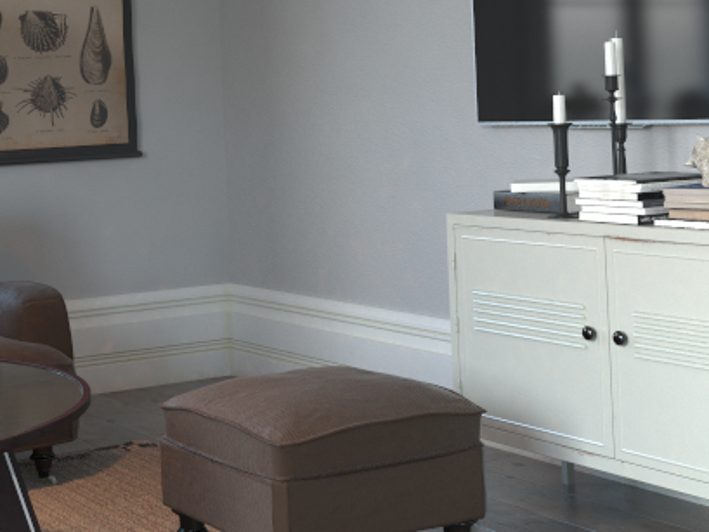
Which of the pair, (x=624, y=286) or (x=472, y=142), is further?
(x=472, y=142)

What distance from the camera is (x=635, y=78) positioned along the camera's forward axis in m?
4.14

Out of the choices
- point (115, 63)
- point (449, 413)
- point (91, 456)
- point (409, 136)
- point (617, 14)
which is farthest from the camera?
point (115, 63)

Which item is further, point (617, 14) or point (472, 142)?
point (472, 142)

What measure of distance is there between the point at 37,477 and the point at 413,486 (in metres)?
1.51

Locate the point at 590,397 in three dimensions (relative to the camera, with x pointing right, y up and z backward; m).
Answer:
(0.54, -0.30, -3.70)

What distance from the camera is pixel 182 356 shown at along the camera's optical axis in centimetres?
593

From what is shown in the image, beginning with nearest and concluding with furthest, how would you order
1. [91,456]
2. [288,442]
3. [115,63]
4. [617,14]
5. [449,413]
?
[288,442]
[449,413]
[617,14]
[91,456]
[115,63]

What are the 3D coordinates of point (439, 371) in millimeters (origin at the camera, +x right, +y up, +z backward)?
(260, -327, -4959)

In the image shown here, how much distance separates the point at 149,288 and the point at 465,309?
2.11 m

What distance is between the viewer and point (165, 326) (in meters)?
5.88

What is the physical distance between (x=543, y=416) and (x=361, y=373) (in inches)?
20.1

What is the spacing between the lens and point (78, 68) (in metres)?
5.60

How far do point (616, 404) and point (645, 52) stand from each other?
100 centimetres

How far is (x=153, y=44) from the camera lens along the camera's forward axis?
19.1ft

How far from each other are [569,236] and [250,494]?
1.01 m

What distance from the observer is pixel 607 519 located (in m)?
4.00

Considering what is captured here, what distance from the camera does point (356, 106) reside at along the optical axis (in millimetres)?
5261

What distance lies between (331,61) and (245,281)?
1.06 meters

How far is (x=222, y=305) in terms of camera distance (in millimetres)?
6038

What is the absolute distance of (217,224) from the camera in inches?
237

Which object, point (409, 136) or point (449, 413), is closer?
point (449, 413)

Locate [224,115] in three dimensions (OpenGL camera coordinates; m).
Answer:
(-0.51, 0.59, -6.00)
